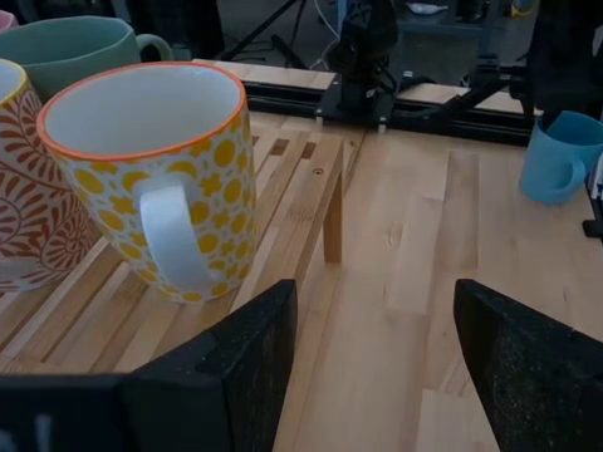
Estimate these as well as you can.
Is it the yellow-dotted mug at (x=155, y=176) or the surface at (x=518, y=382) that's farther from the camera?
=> The yellow-dotted mug at (x=155, y=176).
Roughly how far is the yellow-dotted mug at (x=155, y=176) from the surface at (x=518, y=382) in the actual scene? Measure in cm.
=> 14.0 centimeters.
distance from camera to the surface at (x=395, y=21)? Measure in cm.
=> 58.1 centimeters.
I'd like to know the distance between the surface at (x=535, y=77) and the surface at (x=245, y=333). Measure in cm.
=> 47.1 centimeters.
